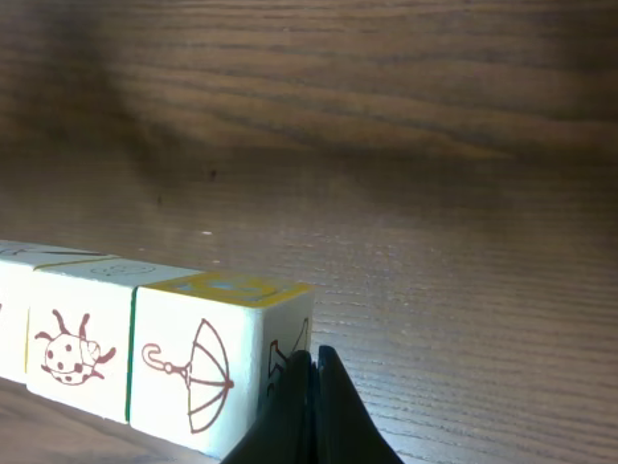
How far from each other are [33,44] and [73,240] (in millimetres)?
146

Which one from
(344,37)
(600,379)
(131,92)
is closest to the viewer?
(600,379)

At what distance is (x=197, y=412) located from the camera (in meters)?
0.083

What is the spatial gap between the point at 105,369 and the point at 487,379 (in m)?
0.177

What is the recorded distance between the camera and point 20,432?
10.35 inches

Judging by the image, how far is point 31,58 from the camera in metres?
0.293

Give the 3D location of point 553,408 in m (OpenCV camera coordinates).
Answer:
(0.112, 0.081, 0.197)

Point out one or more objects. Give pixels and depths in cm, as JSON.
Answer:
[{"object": "ladybird block", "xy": [80, 349], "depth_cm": 9.0}, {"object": "umbrella block", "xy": [199, 369], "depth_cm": 8.3}]

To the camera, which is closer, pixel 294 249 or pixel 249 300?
pixel 249 300

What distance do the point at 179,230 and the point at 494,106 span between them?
0.603 ft

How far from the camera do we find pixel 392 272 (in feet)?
0.722

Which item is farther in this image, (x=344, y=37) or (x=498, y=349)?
(x=344, y=37)

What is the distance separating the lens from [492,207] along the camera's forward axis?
21.2cm

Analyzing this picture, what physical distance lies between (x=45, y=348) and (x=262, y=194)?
0.159 m

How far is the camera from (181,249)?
249 millimetres

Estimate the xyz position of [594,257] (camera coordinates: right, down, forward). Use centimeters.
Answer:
(13.2, 1.2, 19.9)

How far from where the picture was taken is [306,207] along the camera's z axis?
0.769 feet

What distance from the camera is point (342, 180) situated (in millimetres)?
231
